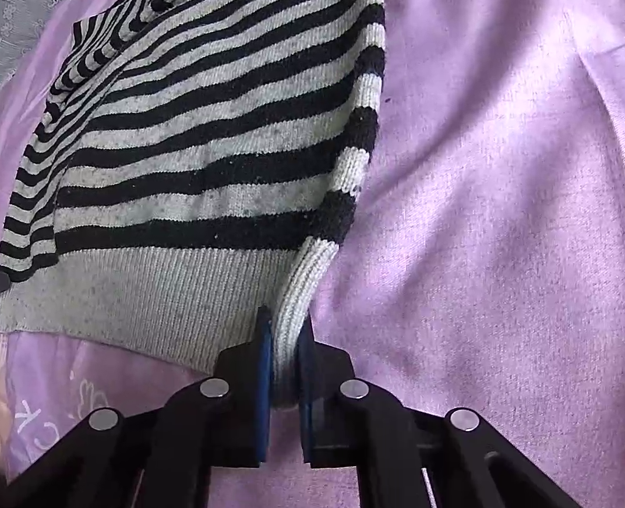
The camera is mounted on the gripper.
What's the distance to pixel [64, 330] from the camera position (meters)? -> 0.187 m
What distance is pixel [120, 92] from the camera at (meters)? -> 0.214 m
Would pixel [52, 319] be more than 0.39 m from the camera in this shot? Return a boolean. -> false
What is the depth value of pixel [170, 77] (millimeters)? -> 199 mm
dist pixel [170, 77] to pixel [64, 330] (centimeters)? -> 17.9 cm
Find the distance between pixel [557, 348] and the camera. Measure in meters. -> 0.085 m
